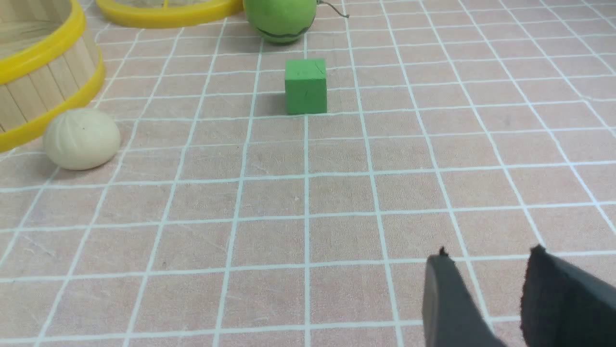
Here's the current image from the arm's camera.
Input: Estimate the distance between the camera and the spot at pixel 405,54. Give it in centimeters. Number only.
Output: 46
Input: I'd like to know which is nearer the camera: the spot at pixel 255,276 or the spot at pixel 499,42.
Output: spot at pixel 255,276
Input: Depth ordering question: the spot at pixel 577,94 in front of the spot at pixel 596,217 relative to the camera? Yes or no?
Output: No
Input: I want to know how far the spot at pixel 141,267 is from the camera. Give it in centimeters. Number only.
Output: 27
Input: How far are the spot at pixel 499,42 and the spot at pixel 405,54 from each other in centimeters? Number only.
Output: 10
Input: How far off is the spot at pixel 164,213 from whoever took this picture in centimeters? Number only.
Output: 31
